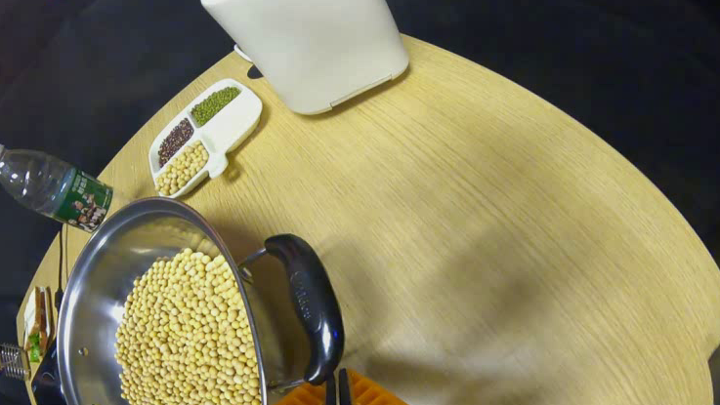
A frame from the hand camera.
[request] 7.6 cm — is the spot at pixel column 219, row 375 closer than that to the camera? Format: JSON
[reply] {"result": false}
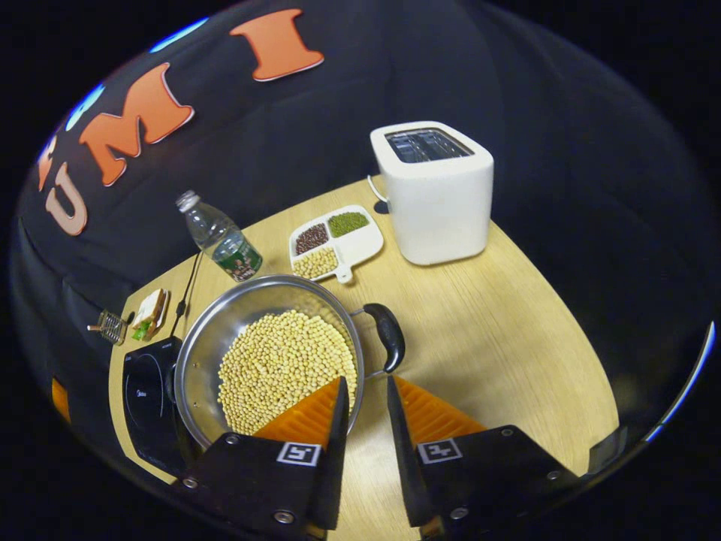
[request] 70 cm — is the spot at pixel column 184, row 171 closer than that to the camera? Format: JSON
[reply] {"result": true}
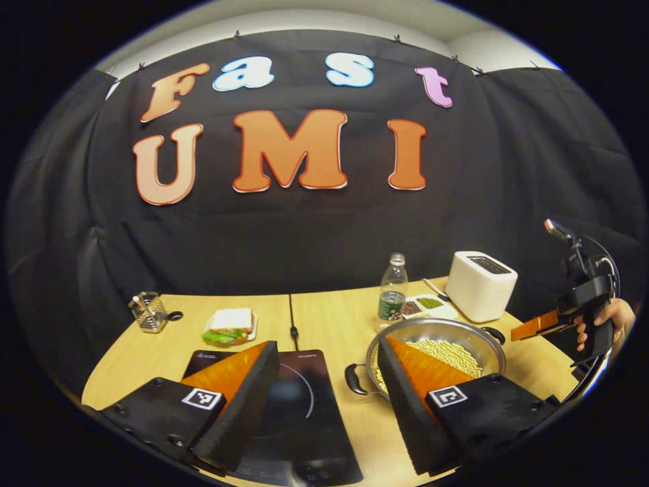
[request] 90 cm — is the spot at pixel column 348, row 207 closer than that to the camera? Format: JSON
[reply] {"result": true}
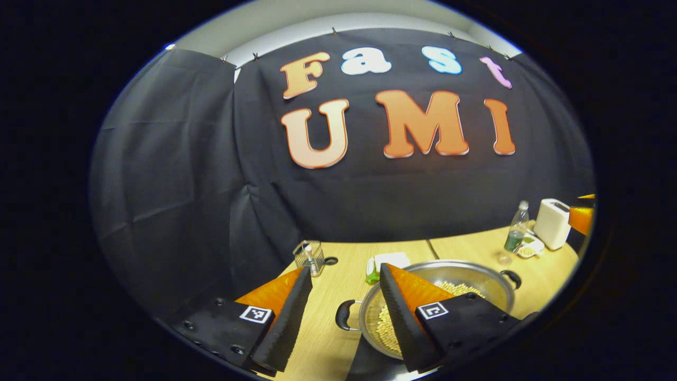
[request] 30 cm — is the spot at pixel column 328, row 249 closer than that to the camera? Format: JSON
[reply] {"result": false}
